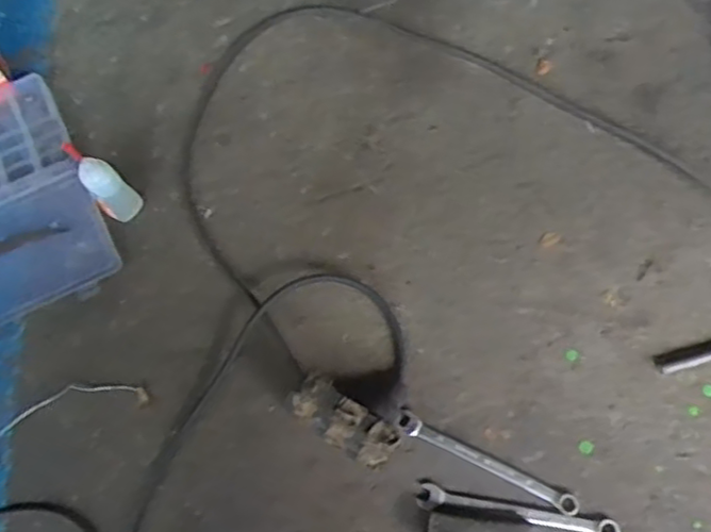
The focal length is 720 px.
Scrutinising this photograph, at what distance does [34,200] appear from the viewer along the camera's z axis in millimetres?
625

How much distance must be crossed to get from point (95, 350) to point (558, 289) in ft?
1.358

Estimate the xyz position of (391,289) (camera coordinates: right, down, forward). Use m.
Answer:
(0.032, 0.021, 0.640)

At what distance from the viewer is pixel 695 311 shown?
634 millimetres

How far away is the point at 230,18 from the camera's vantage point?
0.703 m

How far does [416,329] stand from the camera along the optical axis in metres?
0.631

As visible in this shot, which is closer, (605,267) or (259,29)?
(605,267)

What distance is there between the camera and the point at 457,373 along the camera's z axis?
2.048ft

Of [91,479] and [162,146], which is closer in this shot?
[91,479]

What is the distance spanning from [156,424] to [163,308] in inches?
4.15

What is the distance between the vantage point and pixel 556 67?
0.702 meters

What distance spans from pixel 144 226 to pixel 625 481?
1.588 ft

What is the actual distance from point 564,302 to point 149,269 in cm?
38.2

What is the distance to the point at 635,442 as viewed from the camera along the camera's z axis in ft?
1.958

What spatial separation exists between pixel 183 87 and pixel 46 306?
0.239m

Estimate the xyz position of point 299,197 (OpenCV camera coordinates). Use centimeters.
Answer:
(-5.1, -6.3, 66.2)

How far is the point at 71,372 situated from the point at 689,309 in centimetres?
54.5

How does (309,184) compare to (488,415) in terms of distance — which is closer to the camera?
(488,415)

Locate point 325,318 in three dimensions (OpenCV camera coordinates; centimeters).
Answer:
(-2.6, 4.6, 62.9)

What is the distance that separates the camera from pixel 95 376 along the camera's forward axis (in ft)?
2.061

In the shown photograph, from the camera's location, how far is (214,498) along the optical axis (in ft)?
1.949
